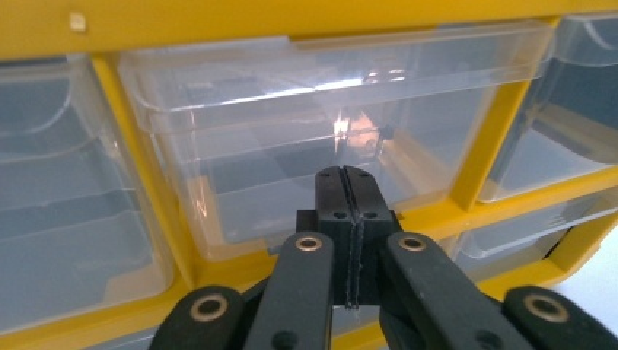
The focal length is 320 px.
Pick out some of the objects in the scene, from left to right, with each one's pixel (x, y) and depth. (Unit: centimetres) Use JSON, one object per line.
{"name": "yellow storage rack", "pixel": [28, 28], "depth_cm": 5.5}
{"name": "clear plastic bin", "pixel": [77, 235], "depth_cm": 8.7}
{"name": "clear plastic bin", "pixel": [510, 244], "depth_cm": 16.3}
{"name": "clear plastic bin", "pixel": [566, 127], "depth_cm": 13.9}

